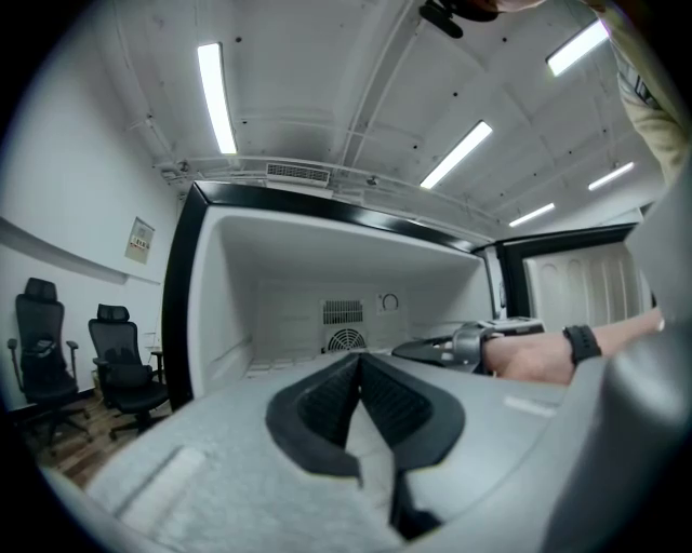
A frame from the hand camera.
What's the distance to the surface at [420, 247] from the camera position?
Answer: 0.18 m.
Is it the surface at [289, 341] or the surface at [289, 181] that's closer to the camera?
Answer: The surface at [289, 341].
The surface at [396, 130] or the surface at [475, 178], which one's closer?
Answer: The surface at [396, 130].
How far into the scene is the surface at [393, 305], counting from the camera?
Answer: 0.39 m.
